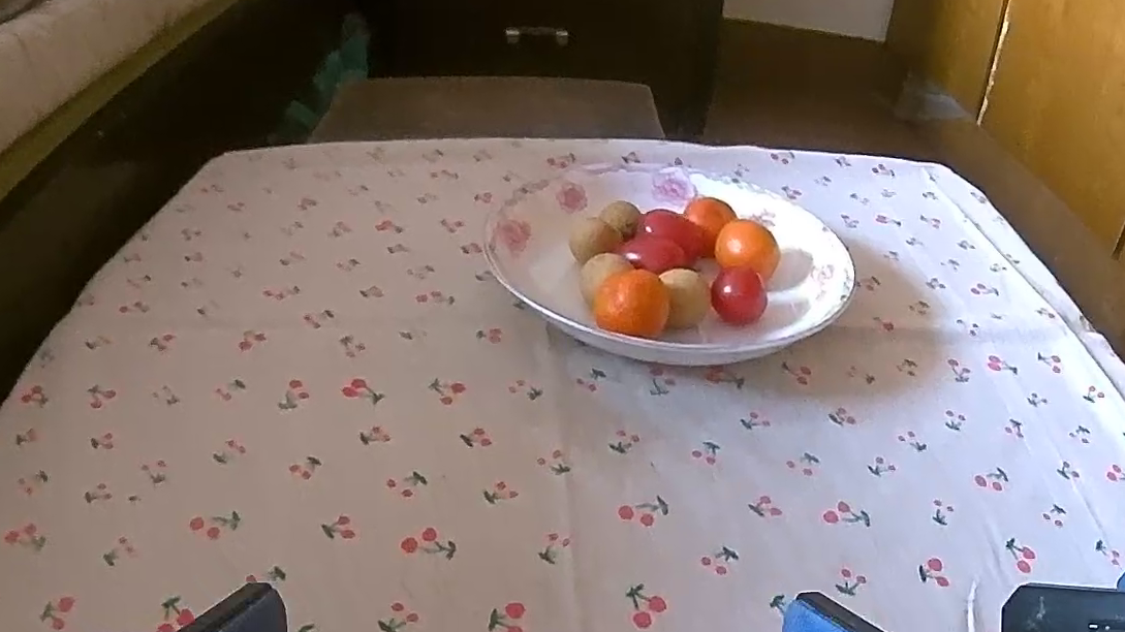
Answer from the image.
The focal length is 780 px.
Hey, how wide's the orange @ (x=631, y=302)?
Options: 1.7 cm | 6.0 cm | 0.9 cm | 3.2 cm
3.2 cm
Depth check: which is nearer the camera, the cherry-print cloth or the orange @ (x=631, y=302)?
Options: the orange | the cherry-print cloth
the cherry-print cloth
